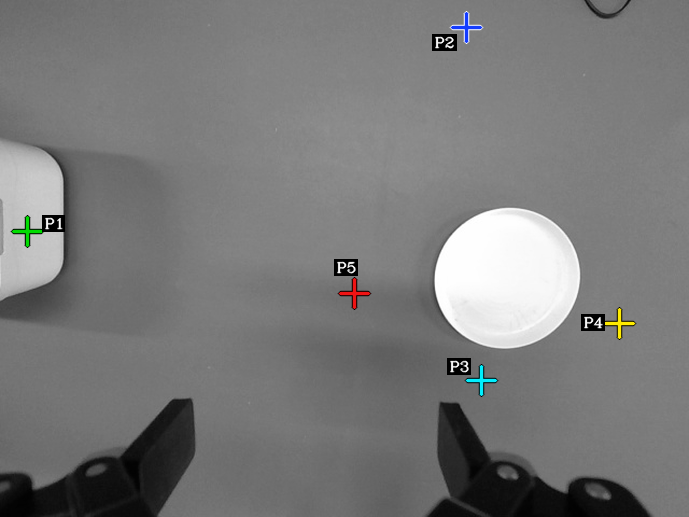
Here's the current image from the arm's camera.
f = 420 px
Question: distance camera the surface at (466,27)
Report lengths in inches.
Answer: 20.4 inches

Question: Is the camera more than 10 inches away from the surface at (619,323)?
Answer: yes

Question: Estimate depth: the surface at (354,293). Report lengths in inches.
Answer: 22.6 inches

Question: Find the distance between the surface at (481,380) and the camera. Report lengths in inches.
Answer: 22.7 inches

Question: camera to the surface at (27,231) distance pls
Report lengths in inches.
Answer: 20.1 inches

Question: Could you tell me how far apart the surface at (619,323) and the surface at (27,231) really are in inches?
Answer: 30.3 inches

